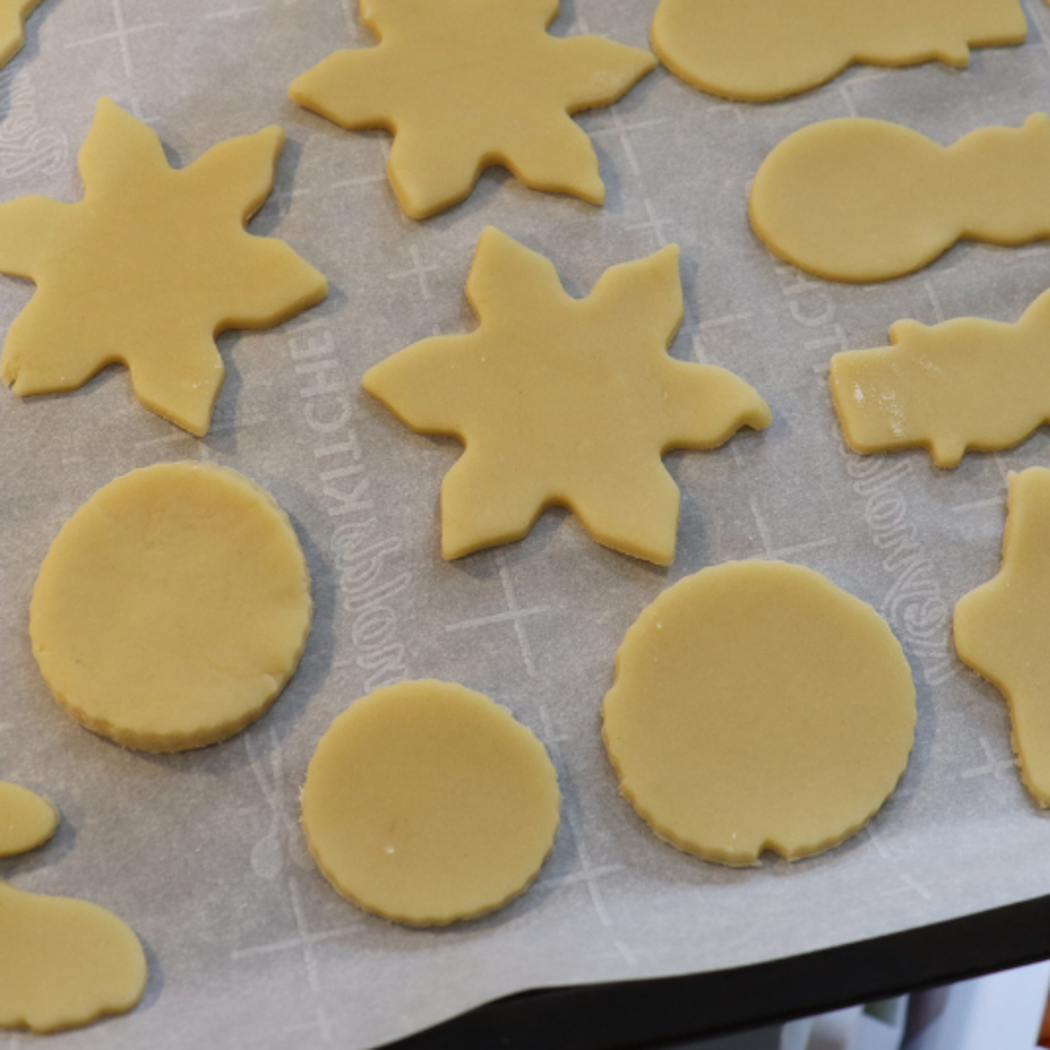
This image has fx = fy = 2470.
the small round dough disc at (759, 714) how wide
6.1cm
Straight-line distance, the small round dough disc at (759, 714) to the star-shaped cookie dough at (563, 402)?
8.1cm
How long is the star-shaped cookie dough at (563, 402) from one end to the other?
8.6cm
